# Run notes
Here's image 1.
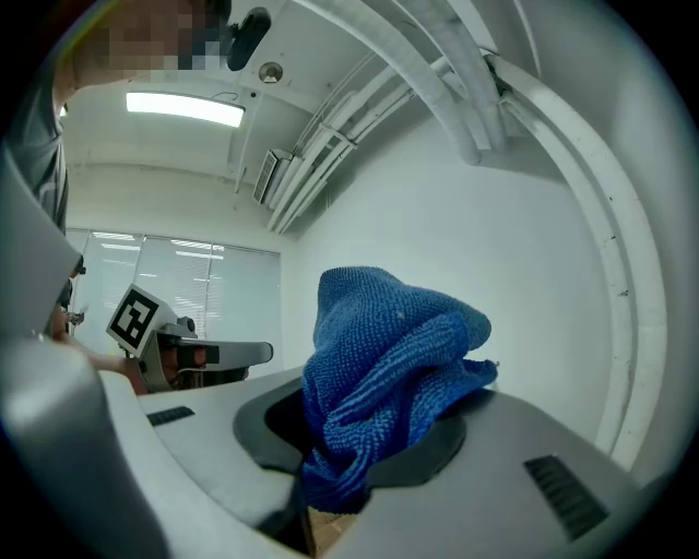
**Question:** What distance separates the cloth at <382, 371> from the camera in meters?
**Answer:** 0.06

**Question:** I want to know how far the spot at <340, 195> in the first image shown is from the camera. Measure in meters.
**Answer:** 1.91

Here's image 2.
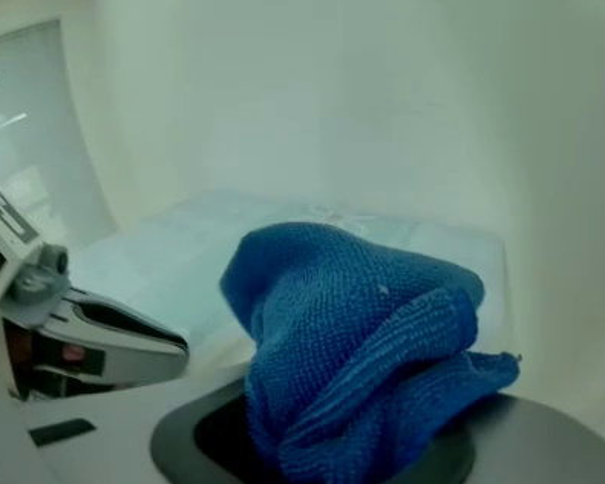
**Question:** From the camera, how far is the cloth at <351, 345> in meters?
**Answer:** 0.07

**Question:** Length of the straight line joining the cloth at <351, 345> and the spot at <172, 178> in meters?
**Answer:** 0.95

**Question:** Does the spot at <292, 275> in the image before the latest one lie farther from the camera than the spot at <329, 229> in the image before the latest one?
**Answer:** Yes

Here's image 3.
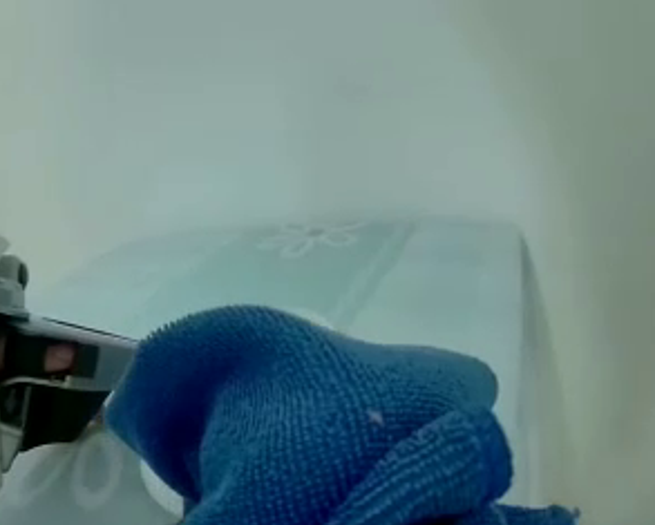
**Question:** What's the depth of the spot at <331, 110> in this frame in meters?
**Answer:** 0.46

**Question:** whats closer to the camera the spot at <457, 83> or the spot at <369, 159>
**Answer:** spot at <457, 83>

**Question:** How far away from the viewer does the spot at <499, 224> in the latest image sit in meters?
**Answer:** 0.42

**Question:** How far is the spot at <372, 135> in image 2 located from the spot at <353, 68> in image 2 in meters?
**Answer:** 0.11

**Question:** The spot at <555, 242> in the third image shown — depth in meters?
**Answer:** 0.41

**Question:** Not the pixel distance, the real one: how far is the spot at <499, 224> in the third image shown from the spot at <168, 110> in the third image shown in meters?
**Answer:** 0.56

